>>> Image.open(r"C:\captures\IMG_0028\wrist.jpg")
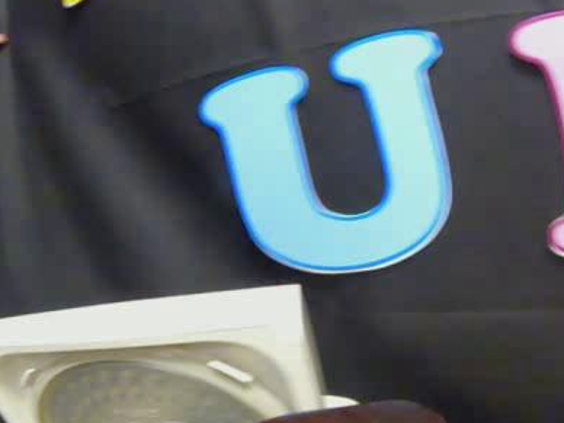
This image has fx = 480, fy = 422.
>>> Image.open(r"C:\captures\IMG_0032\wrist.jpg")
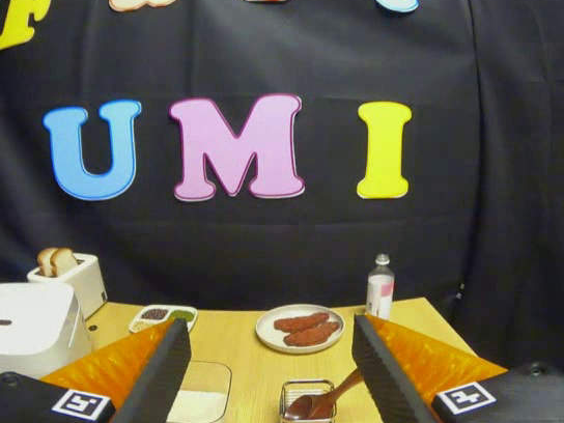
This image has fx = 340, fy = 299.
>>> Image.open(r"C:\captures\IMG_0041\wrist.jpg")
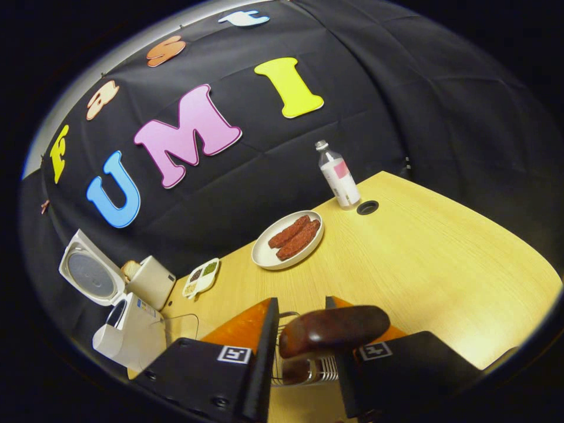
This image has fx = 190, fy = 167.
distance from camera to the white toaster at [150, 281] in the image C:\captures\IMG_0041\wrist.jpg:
20.7 in
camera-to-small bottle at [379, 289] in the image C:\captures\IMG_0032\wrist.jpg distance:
27.6 in
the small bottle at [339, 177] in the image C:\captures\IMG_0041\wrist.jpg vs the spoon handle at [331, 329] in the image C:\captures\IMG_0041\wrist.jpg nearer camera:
the spoon handle
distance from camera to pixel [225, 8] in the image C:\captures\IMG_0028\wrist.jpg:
23.9 in
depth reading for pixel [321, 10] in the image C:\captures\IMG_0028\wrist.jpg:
21.2 in
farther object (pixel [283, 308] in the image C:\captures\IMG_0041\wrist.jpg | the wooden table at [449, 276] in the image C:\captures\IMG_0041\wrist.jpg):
pixel [283, 308] in the image C:\captures\IMG_0041\wrist.jpg
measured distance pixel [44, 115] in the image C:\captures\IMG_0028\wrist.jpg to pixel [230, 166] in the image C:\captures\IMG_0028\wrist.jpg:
16.3 in
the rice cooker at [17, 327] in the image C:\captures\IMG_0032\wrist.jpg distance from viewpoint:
14.6 in
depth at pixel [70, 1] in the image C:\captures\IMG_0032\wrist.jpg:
25.9 in
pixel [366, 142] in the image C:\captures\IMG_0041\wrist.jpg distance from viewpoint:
24.4 in
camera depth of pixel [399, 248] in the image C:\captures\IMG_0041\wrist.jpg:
9.9 in
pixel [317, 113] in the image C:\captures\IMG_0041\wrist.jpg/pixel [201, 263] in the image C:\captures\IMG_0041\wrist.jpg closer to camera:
pixel [317, 113] in the image C:\captures\IMG_0041\wrist.jpg
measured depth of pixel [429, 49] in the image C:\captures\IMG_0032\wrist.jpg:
35.3 in
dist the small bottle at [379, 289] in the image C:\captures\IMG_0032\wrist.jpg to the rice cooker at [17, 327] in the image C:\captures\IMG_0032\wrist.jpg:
28.0 in
